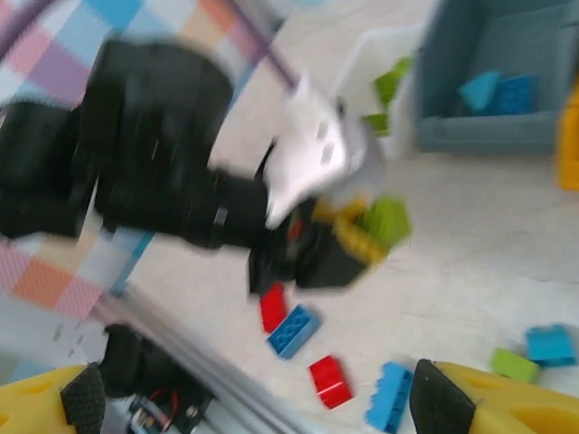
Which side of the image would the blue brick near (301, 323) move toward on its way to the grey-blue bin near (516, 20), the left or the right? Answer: right
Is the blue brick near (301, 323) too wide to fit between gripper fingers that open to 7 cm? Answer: No
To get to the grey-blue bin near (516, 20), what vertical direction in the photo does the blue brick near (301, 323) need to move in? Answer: up
